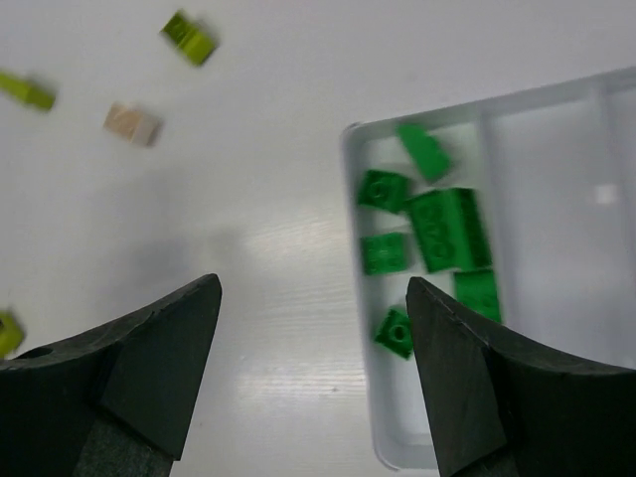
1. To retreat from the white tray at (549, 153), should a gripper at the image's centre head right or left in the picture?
Left.
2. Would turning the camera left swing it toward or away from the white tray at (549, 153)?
Away from.
